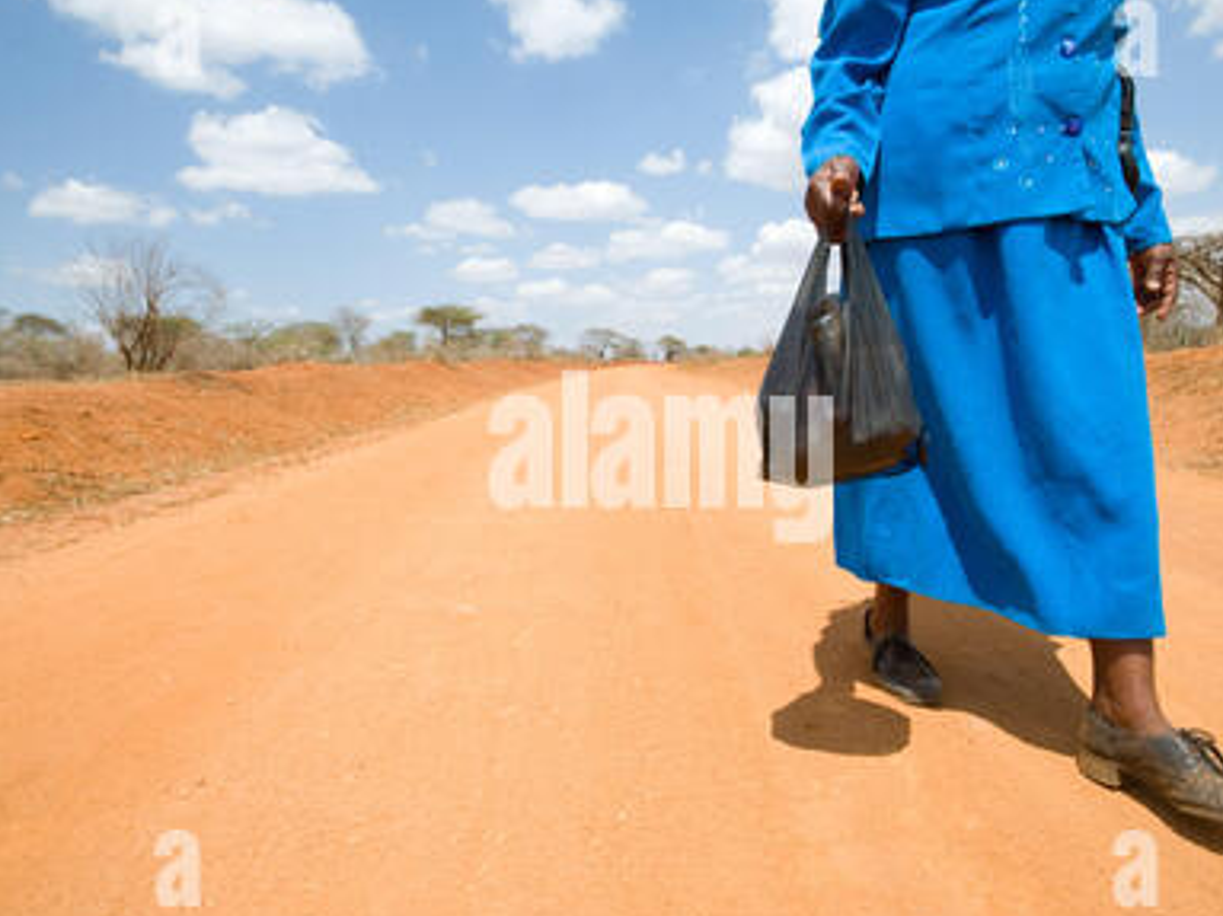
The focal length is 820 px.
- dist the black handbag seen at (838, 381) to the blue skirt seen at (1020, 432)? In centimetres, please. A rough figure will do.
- 31 cm
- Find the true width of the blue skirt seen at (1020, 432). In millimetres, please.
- 553 mm
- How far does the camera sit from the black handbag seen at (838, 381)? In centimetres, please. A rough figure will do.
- 103 cm
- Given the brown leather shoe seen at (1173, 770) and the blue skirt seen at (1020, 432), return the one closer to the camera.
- the brown leather shoe
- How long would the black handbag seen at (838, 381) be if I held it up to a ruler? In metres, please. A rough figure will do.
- 0.33 m
